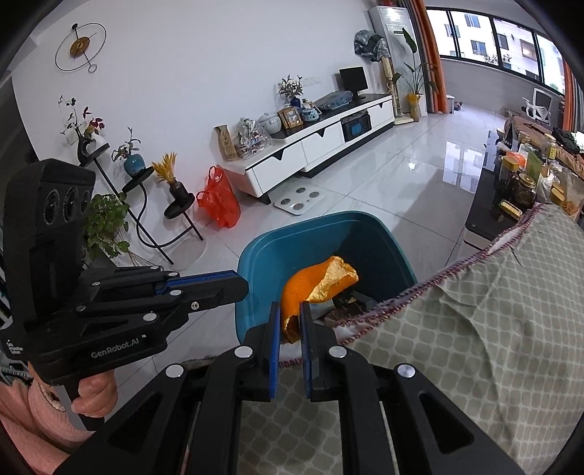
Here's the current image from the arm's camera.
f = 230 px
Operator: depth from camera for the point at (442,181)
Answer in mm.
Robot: roughly 1267 millimetres
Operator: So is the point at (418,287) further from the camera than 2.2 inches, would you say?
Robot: yes
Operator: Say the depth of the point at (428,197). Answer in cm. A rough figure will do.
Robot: roughly 121 centimetres
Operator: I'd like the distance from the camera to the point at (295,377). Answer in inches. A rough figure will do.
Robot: roughly 5 inches
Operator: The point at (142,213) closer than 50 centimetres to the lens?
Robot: no
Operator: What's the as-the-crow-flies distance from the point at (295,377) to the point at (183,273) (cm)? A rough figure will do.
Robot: roughly 143 centimetres
